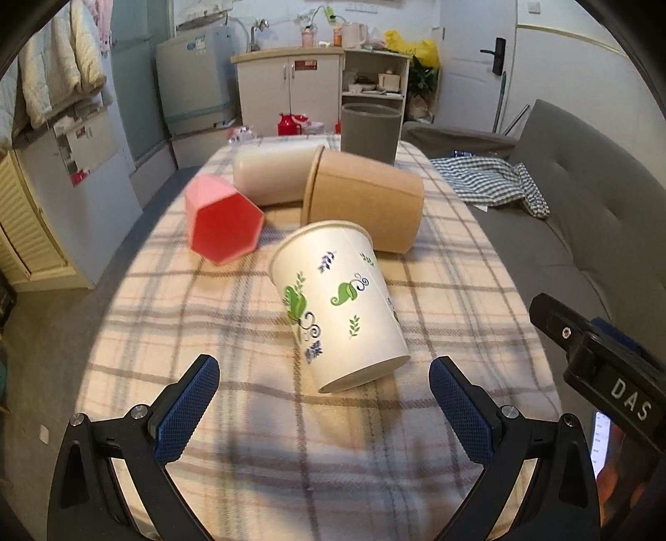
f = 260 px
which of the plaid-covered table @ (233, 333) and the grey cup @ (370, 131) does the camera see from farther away The grey cup.
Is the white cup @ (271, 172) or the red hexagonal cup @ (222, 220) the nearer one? The red hexagonal cup.
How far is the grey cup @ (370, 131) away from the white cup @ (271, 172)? 119 mm.
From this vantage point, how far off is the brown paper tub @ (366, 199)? 177 mm.
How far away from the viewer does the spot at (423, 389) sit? 148 mm.
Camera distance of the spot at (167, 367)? 155 mm.
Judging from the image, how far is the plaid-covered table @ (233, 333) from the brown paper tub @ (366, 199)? 137 mm.
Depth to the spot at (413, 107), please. 1664 mm.
